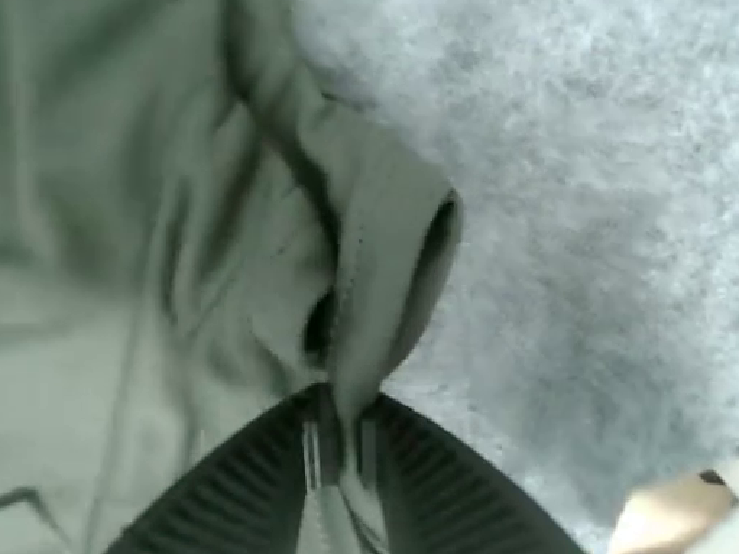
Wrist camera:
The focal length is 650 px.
### Taking 7.7 centimetres as the threshold, is the surface at (548, 161) beyond it from the camera? (Y/N)
Y

### What's the distance from my viewpoint to the surface at (55, 240)? A rough figure will do.
The surface at (55, 240) appears at a camera distance of 14 centimetres.

### What's the camera's distance to the surface at (109, 116)? A rough figure will do.
The camera is separated from the surface at (109, 116) by 13 centimetres.

### At what distance from the camera does the surface at (498, 520) appear? A rough figure will do.
Judging by eye, the surface at (498, 520) is 10 centimetres from the camera.

### What distance separates the surface at (418, 434) from the camera? A rough figure will do.
Along the camera's viewing axis, the surface at (418, 434) is 12 centimetres out.

### Find the distance between the surface at (343, 116) and the camera. A rough figure will do.
Seen from the camera, the surface at (343, 116) lies at a depth of 13 centimetres.

### Checking: how far is the surface at (133, 540) from my camera right now? A rough figure will do.
In this image, the depth of the surface at (133, 540) is roughly 9 centimetres.

